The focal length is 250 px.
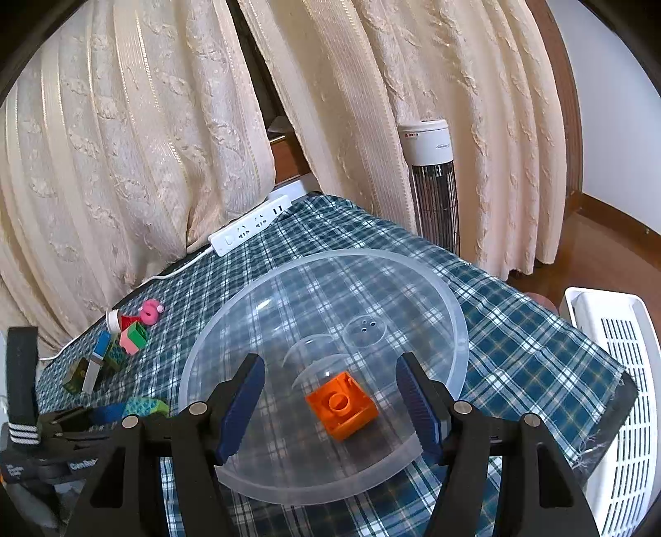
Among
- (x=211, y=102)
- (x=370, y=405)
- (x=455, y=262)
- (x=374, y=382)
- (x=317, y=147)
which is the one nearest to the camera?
(x=370, y=405)

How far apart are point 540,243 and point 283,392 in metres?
1.372

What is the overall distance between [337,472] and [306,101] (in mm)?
628

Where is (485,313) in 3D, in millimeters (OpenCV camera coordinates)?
(122, 18, 176)

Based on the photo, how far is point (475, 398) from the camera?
132mm

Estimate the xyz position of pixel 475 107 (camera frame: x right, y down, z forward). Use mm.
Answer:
(396, -507, 481)

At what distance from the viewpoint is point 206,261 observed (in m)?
0.480

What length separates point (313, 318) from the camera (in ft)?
0.797

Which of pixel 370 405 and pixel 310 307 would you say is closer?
pixel 370 405

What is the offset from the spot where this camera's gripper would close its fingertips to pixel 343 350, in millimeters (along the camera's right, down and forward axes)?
(8, 12, 72)

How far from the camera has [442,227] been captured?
2.000ft

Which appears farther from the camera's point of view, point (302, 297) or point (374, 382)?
point (302, 297)

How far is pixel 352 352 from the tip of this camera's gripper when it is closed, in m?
0.070

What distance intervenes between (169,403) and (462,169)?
87.4cm

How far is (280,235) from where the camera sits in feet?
1.432

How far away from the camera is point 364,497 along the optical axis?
108mm

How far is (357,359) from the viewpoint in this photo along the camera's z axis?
19.1cm

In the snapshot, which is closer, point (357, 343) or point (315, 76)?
point (357, 343)

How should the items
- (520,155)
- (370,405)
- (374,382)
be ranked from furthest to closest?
(520,155)
(374,382)
(370,405)

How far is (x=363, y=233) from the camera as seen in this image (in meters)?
0.340

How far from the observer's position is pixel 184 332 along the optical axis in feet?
0.983

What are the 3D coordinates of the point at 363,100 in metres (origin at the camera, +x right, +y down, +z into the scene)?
(0.060, -0.365, 0.387)

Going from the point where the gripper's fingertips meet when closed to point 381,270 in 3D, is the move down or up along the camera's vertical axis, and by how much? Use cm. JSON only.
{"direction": "up", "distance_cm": 5.8}

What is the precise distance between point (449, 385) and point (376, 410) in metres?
0.044

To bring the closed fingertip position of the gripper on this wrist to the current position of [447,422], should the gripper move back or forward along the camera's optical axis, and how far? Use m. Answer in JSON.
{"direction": "back", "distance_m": 0.062}

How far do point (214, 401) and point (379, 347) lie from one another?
5.47 inches

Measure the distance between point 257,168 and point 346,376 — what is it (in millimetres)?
416
